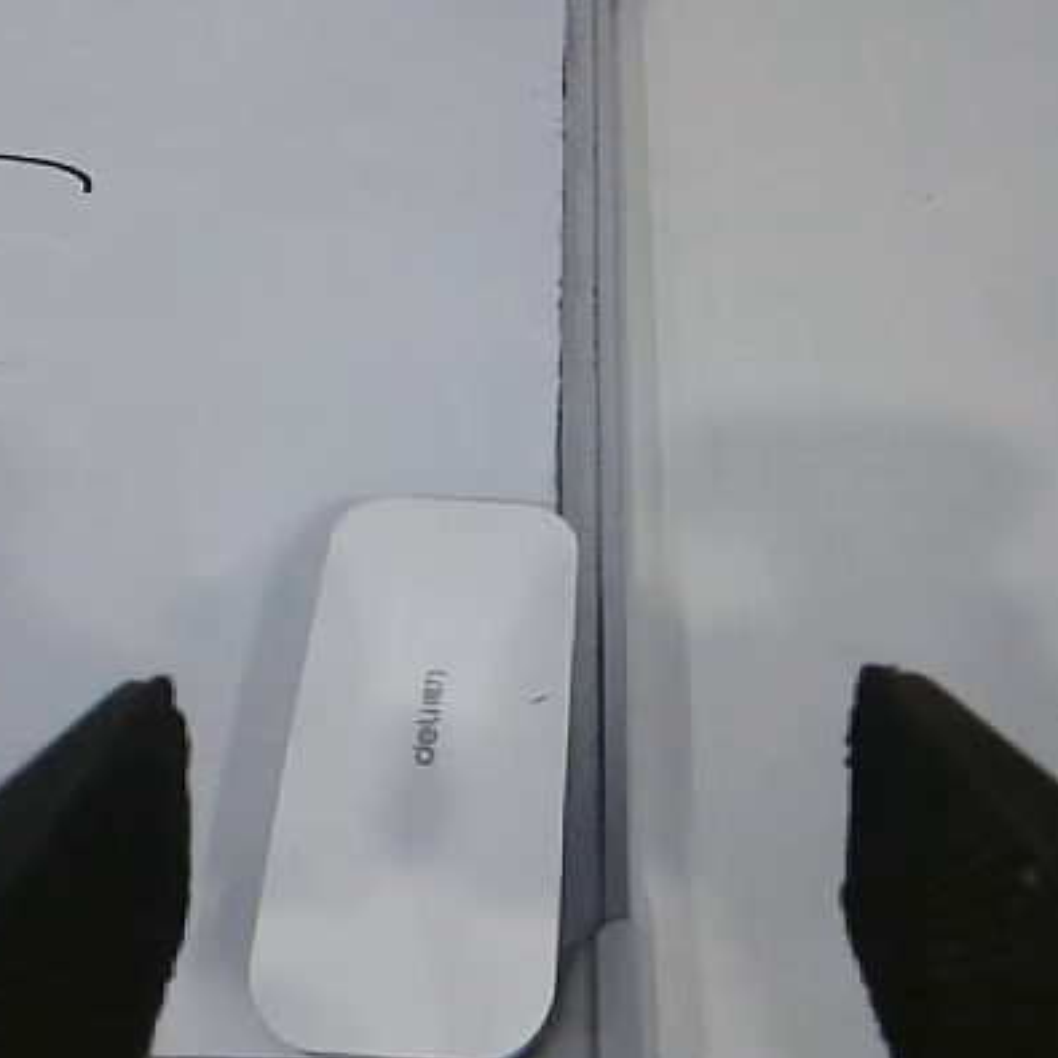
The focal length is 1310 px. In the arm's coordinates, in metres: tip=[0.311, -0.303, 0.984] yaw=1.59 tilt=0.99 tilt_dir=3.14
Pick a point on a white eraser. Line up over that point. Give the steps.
White eraser: at (427, 778)
Spot straight below the gripper: (479, 1053)
Gap right in the picture ≈ -0.011 m
Gap up in the picture ≈ 0.052 m
Picture right, in the arm's axes = (cos(yaw), sin(yaw)) = (cos(1.59), sin(1.59)) = (-0.019, 1.000)
Picture up, in the arm's axes = (-sin(yaw), cos(yaw)) = (-1.000, -0.019)
Move = gap right × picture right + gap up × picture up = -0.011 × (-0.019, 1.000) + 0.052 × (-1.000, -0.019) = (-0.052, -0.012) m
Goal = tip + move = (0.311, -0.303) + (-0.052, -0.012) = (0.259, -0.315) m
Distance to move = √((-0.052)² + (-0.012)²) = 0.053 m
Lined up before moving (within 0.02 m)? 0.053 ≥ 0.02, so no
